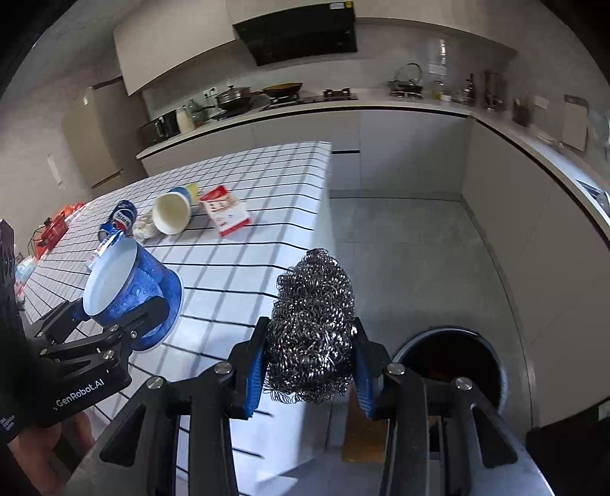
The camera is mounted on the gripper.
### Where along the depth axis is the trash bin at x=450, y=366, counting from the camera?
Approximately 40.4 cm.

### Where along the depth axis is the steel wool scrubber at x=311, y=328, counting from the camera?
Approximately 9.8 cm.

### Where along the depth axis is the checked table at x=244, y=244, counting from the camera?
Approximately 29.5 cm.

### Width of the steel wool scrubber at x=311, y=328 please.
Approximately 3.9 cm.

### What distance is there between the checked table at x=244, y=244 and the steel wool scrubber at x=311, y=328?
Approximately 22.0 cm.

